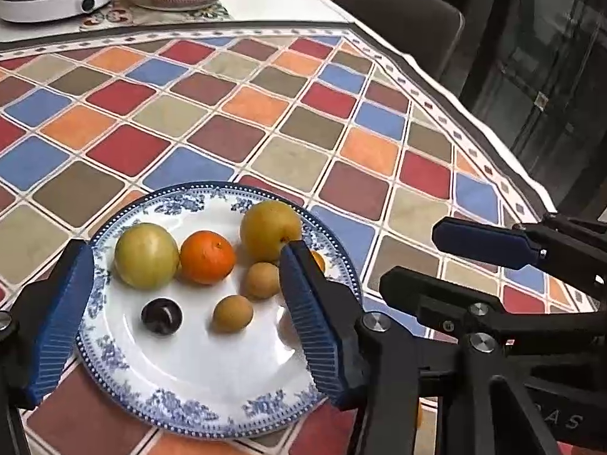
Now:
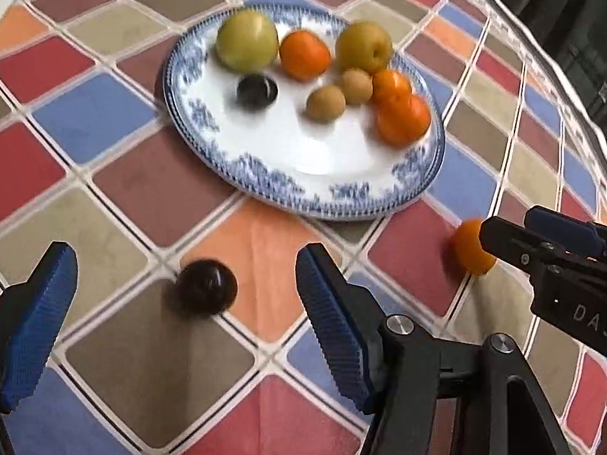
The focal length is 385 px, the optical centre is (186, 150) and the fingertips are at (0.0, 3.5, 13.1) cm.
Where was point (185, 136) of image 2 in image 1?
[98, 382]
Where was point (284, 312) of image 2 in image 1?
out of view
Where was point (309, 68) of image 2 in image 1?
[212, 274]
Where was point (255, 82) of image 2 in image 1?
[156, 312]
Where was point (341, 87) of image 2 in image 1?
[248, 291]
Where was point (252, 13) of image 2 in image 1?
[148, 223]
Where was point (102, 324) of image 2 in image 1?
out of view
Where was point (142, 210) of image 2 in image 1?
[77, 450]
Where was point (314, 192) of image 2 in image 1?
[227, 416]
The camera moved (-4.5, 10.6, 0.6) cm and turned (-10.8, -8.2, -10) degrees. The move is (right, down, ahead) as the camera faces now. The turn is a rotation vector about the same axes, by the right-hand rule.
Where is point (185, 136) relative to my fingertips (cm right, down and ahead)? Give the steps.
In image 1: (98, 382)
Lens distortion: too large to triangulate
Depth ≈ 23.4 cm
Right of the camera = (x - centre x) * depth / focal length = (185 - 186) * 23.4 / 385 = -0.1 cm
Down from the camera = (y - centre y) * depth / focal length = (136 - 150) * 23.4 / 385 = -0.9 cm
Offset = (right, down, depth) - fingertips = (-0.1, -0.9, 23.4) - (0.0, 3.5, 13.1) = (-0.1, -4.4, 10.3) cm
Between the fingers? no
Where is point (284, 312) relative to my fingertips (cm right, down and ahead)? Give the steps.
In image 1: out of view, so can't triangulate
Depth ≈ 18.2 cm
Right of the camera ≈ 5.1 cm
Down from the camera ≈ 8.4 cm
Offset = (right, down, depth) - fingertips = (5.1, 8.4, 18.2) - (0.0, 3.5, 13.1) = (5.1, 4.9, 5.1) cm
Between the fingers? no
